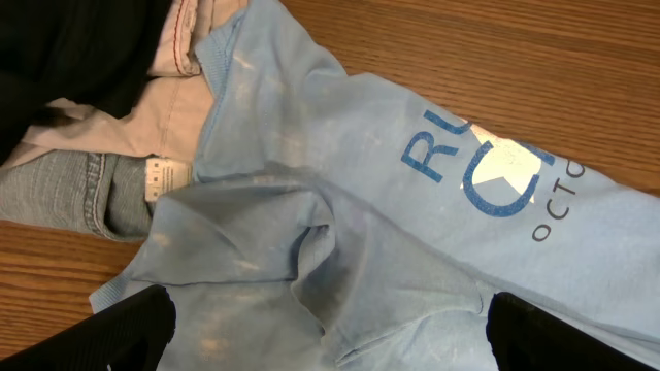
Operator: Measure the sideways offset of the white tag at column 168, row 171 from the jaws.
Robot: From here, 0.095 metres to the left.
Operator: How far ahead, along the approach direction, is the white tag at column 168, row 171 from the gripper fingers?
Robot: About 0.110 metres, forward only.
